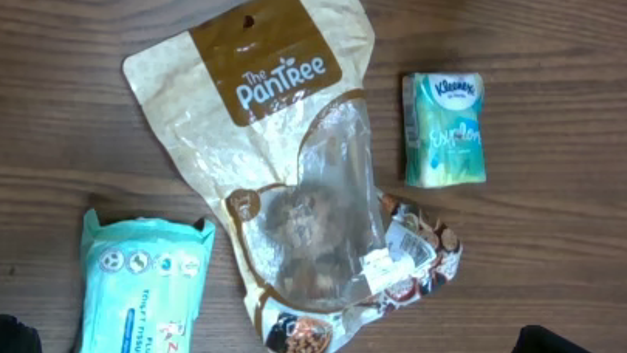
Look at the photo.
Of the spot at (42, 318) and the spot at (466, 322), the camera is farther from the spot at (466, 322).
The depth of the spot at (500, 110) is 38.6cm.
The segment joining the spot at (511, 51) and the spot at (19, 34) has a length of 33.0cm.
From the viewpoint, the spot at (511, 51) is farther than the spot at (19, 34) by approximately 11.9cm.
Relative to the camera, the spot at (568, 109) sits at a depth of 40.9cm.
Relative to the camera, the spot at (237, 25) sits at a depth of 28.8cm.
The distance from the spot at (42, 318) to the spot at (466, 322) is 30.8cm.
